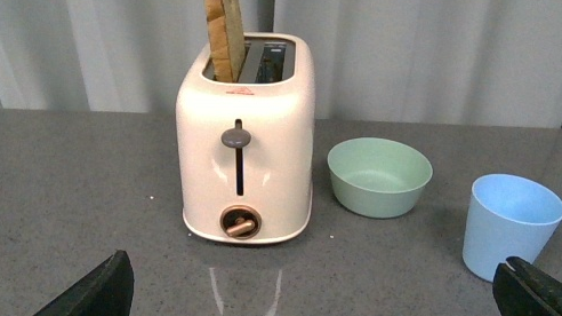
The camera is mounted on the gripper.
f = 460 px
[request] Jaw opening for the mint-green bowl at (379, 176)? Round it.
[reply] Approx. 0.11 m.
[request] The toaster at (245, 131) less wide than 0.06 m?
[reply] No.
